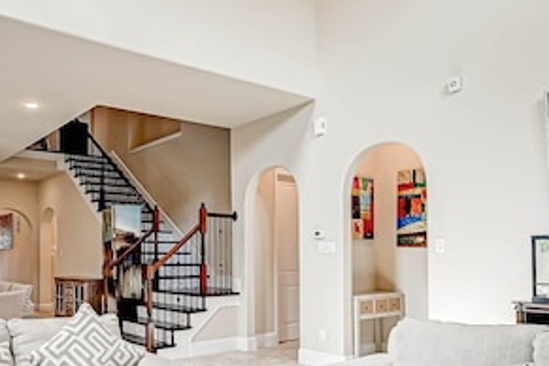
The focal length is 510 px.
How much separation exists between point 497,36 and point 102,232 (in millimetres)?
5587

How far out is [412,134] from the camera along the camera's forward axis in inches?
206

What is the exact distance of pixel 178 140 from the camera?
8491 mm

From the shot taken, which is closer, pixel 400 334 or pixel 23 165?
pixel 400 334

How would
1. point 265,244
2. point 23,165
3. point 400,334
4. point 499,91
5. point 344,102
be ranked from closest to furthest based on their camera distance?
1. point 400,334
2. point 499,91
3. point 344,102
4. point 265,244
5. point 23,165

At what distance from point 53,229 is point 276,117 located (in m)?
6.22

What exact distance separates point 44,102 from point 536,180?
4.52 m

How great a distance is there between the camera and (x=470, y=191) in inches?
190

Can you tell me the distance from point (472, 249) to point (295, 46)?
8.83 ft

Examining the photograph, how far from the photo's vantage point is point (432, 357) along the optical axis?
8.08 feet

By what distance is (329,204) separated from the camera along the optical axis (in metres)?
5.72

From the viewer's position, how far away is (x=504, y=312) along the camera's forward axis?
455cm

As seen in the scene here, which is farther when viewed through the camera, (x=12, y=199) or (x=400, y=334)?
(x=12, y=199)

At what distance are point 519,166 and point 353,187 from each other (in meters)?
2.20

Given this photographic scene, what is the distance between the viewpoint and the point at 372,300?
19.6 ft

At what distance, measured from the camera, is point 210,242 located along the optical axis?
272 inches

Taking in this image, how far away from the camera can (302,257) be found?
19.5ft

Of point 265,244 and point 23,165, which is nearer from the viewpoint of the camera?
point 265,244

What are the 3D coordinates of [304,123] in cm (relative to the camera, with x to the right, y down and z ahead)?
(27, -63, 606)

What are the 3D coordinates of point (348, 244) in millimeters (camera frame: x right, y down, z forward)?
(713, 669, 5582)

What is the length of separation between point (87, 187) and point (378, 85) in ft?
16.6

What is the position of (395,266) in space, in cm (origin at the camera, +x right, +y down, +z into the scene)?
(142, 108, 672)

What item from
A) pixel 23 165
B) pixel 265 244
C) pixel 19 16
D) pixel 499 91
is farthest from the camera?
pixel 23 165
